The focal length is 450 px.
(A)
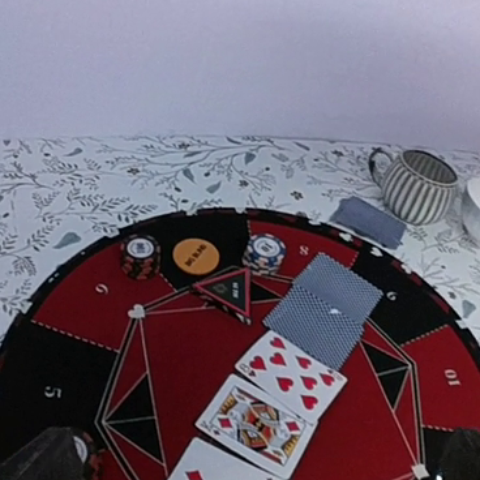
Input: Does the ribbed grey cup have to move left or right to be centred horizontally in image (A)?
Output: left
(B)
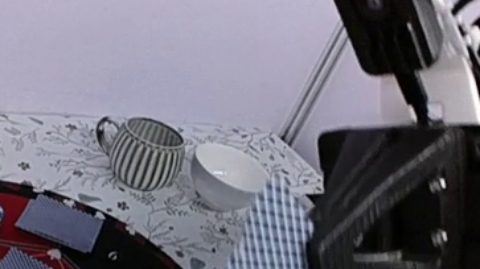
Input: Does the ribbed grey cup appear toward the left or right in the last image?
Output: left
